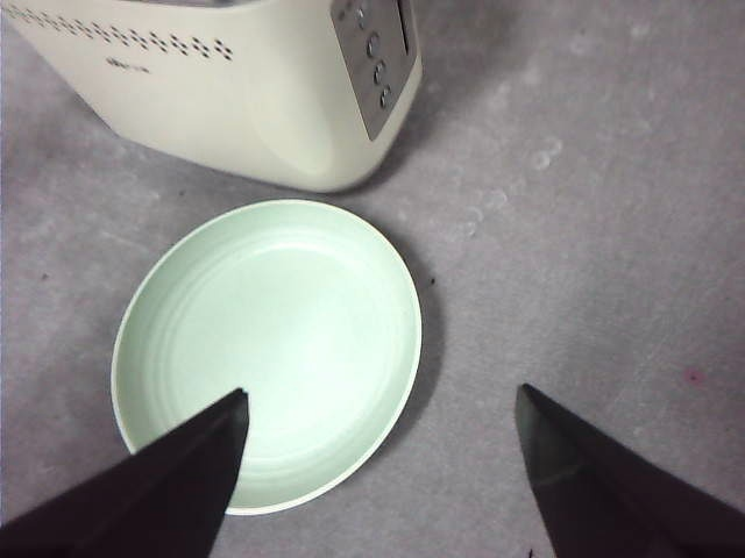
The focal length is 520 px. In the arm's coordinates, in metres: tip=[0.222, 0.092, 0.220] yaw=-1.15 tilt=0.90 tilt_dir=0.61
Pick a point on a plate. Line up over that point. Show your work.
Plate: pixel (269, 337)
Going straight down, the gripper lands at: (460, 498)
Offset right in the picture ≈ -0.119 m
Offset up in the picture ≈ 0.099 m
Picture right, in the arm's axes = (cos(yaw), sin(yaw)) = (cos(-1.15), sin(-1.15)) = (0.408, -0.913)
Picture up, in the arm's axes = (-sin(yaw), cos(yaw)) = (0.913, 0.408)
Move = offset right · picture right + offset up · picture up = -0.119 · (0.408, -0.913) + 0.099 · (0.913, 0.408) = (0.042, 0.149) m
Goal = tip + move = (0.222, 0.092) + (0.042, 0.149) = (0.264, 0.241) m
Distance to move = √(0.042² + 0.149²) = 0.155 m
Lined up to begin with (within 0.02 m)? 0.155 ≥ 0.02, so no
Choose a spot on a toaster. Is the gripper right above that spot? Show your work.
Toaster: pixel (234, 94)
Going straight down, the gripper lands at: (460, 498)
Offset right in the picture ≈ -0.100 m
Offset up in the picture ≈ 0.195 m
Picture right, in the arm's axes = (cos(yaw), sin(yaw)) = (cos(-1.15), sin(-1.15)) = (0.408, -0.913)
Picture up, in the arm's axes = (-sin(yaw), cos(yaw)) = (0.913, 0.408)
Move = offset right · picture right + offset up · picture up = -0.100 · (0.408, -0.913) + 0.195 · (0.913, 0.408) = (0.137, 0.171) m
Goal = tip + move = (0.222, 0.092) + (0.137, 0.171) = (0.359, 0.263) m
Distance to move = √(0.137² + 0.171²) = 0.219 m
Lined up (within 0.02 m)? 0.219 ≥ 0.02, so no
